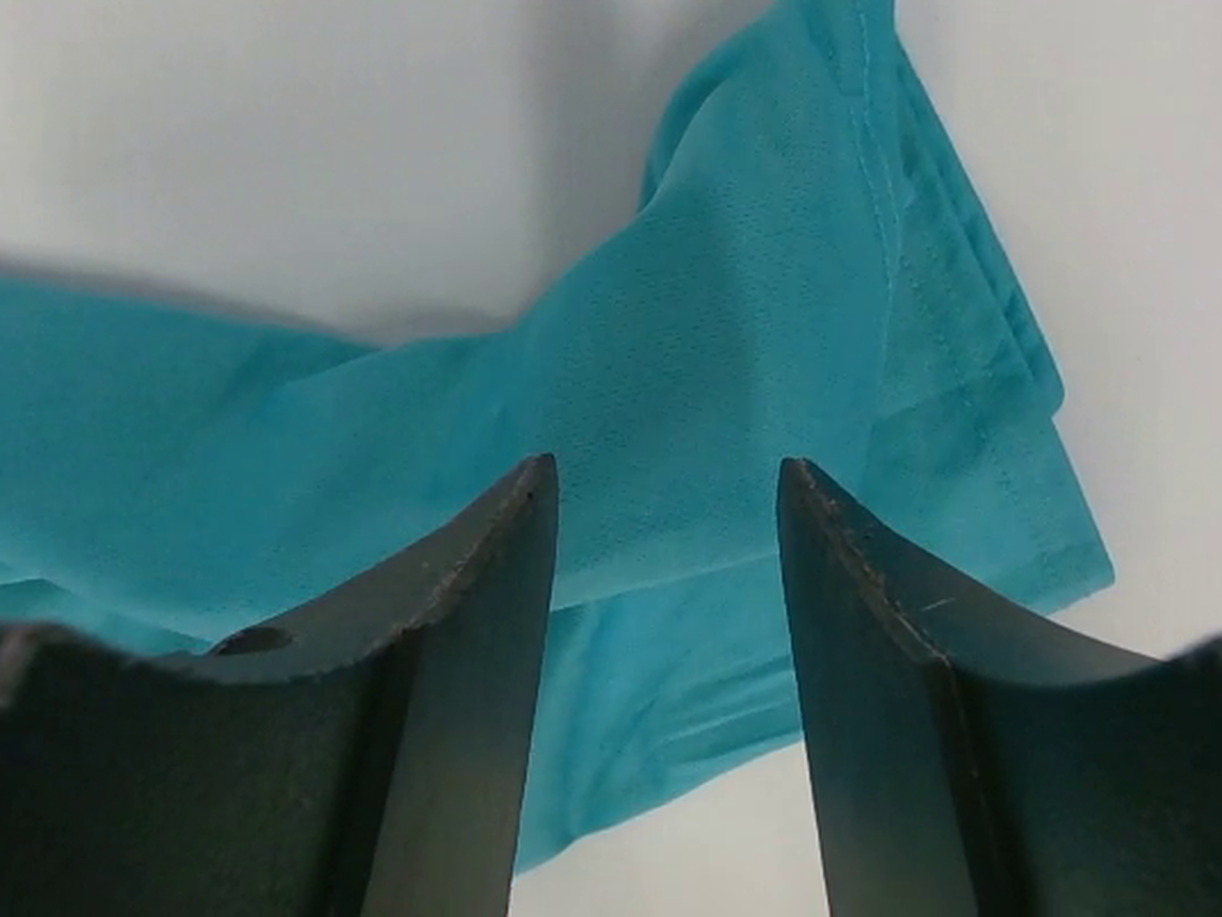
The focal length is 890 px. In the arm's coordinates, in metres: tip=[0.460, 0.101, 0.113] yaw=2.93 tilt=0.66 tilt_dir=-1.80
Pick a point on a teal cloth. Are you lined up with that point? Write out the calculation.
Teal cloth: pixel (158, 473)
Where the gripper would land, going straight down: (667, 393)
Error right in the image ≈ -0.139 m
Error up in the image ≈ -0.032 m
Image right, in the arm's axes = (cos(yaw), sin(yaw)) = (cos(2.93), sin(2.93)) = (-0.978, 0.210)
Image up, in the arm's axes = (-sin(yaw), cos(yaw)) = (-0.210, -0.978)
Move = error right × image right + error up × image up = -0.139 × (-0.978, 0.210) + (-0.032) × (-0.210, -0.978) = (0.143, 0.002) m
Target = tip + move = (0.460, 0.101) + (0.143, 0.002) = (0.603, 0.103) m
Length of the move = √(0.143² + 0.002²) = 0.143 m
Lined up (within 0.02 m)? 0.143 ≥ 0.02, so no
